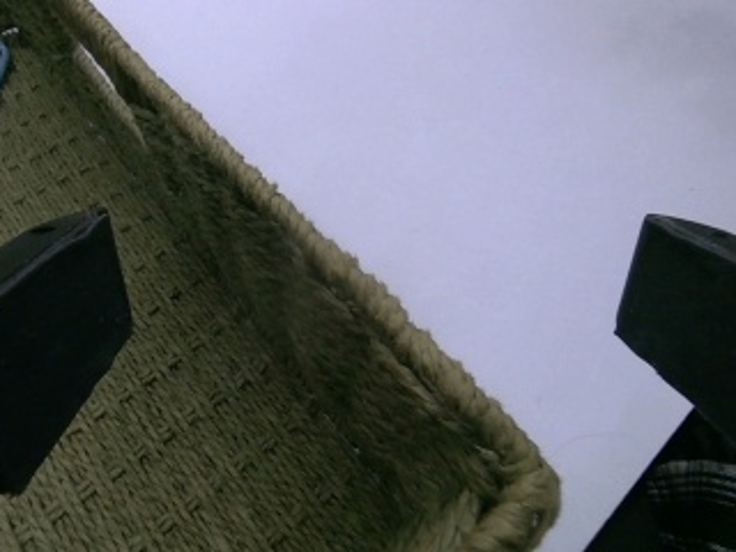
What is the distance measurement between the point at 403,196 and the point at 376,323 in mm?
185

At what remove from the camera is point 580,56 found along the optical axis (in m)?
0.368

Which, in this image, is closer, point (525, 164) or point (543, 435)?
point (543, 435)

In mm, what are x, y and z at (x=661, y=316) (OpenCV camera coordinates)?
(47, 7, 83)

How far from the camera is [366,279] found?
98 millimetres

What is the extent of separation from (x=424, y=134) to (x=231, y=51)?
142 mm

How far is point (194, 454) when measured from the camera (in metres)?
0.185

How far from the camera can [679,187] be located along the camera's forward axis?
304mm

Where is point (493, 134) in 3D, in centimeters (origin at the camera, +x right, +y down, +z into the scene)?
(7.7, -8.7, 31.0)

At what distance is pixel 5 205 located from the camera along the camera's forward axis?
0.236 meters

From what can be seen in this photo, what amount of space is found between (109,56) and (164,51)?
0.207 m

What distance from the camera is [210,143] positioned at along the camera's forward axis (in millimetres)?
117

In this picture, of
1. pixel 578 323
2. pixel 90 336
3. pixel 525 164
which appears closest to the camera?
pixel 90 336

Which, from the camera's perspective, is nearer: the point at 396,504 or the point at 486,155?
the point at 396,504

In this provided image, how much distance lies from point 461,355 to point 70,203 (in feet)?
0.670

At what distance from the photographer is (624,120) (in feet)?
1.090

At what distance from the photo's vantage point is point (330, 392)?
0.169m

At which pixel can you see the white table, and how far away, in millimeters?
(500,148), 304 millimeters
